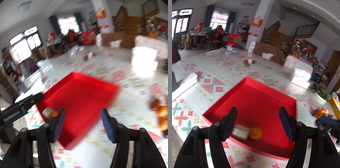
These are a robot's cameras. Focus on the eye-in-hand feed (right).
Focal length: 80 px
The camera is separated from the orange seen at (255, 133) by 155 millimeters.
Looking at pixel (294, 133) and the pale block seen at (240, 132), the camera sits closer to pixel (294, 133).
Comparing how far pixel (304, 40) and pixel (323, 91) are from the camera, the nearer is pixel (323, 91).
